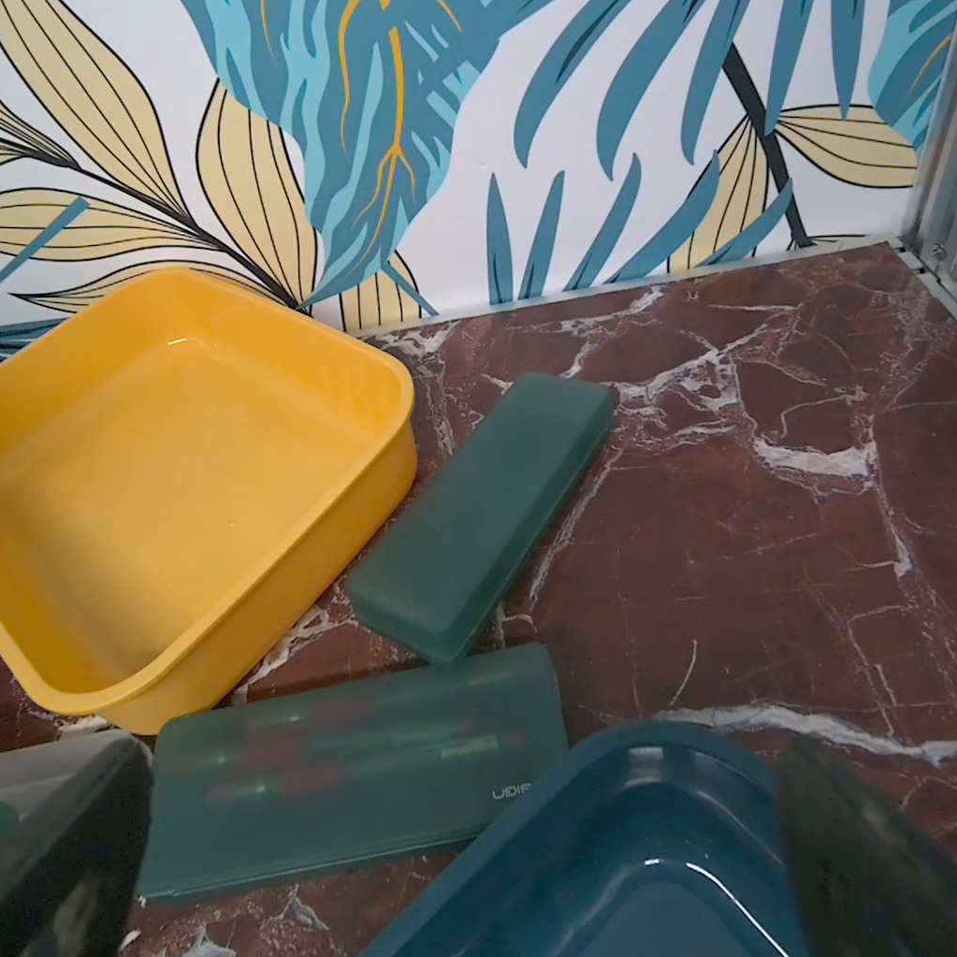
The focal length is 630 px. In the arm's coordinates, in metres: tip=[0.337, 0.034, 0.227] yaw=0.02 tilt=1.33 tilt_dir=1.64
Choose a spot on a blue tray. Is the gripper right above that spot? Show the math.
Blue tray: pixel (625, 879)
Going straight down, the gripper lands: below the picture
Error right in the picture ≈ 0.025 m
Error up in the picture ≈ 0.039 m
Picture right, in the arm's axes = (cos(yaw), sin(yaw)) = (cos(0.02), sin(0.02)) = (1.000, 0.020)
Picture up, in the arm's axes = (-sin(yaw), cos(yaw)) = (-0.020, 1.000)
Move = error right · picture right + error up · picture up = 0.025 · (1.000, 0.020) + 0.039 · (-0.020, 1.000) = (0.024, 0.040) m
Goal = tip + move = (0.337, 0.034) + (0.024, 0.040) = (0.361, 0.074) m
Length of the move = √(0.024² + 0.040²) = 0.047 m
Lined up (within 0.02 m)? 0.047 ≥ 0.02, so no
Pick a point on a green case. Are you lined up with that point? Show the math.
Green case: pixel (438, 572)
Going straight down, the gripper lands: below the picture
Error right in the picture ≈ -0.044 m
Error up in the picture ≈ 0.152 m
Picture right, in the arm's axes = (cos(yaw), sin(yaw)) = (cos(0.02), sin(0.02)) = (1.000, 0.020)
Picture up, in the arm's axes = (-sin(yaw), cos(yaw)) = (-0.020, 1.000)
Move = error right · picture right + error up · picture up = -0.044 · (1.000, 0.020) + 0.152 · (-0.020, 1.000) = (-0.047, 0.151) m
Goal = tip + move = (0.337, 0.034) + (-0.047, 0.151) = (0.290, 0.185) m
Length of the move = √((-0.047)² + 0.151²) = 0.158 m
Lined up (within 0.02 m)? 0.158 ≥ 0.02, so no
